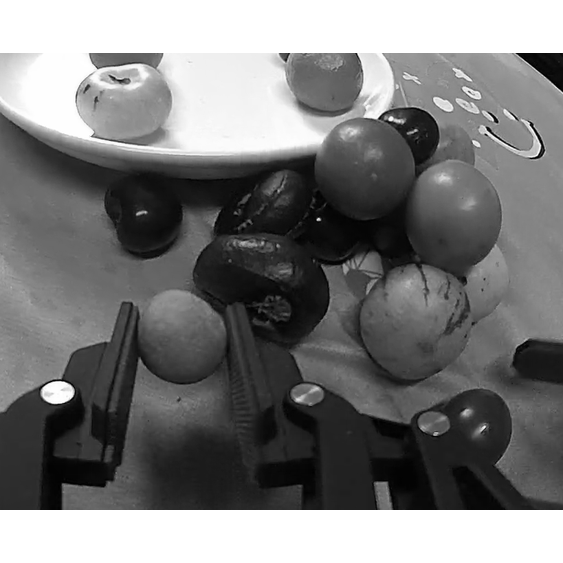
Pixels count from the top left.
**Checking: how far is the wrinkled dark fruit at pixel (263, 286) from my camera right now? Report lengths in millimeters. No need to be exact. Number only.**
130

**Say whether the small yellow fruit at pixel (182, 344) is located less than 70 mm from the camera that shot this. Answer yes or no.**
No.

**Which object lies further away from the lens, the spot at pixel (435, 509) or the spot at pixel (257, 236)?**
spot at pixel (257, 236)

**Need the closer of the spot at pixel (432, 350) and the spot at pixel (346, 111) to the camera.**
spot at pixel (432, 350)

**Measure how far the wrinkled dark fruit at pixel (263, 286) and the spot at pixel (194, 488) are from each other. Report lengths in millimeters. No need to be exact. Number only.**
67

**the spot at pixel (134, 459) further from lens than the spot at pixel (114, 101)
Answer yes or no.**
No.

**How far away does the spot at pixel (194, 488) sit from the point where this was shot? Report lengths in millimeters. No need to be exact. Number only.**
119

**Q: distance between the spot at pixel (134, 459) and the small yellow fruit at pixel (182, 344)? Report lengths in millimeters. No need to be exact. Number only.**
46

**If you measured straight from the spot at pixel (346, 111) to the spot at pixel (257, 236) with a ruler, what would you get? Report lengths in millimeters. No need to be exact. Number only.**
135

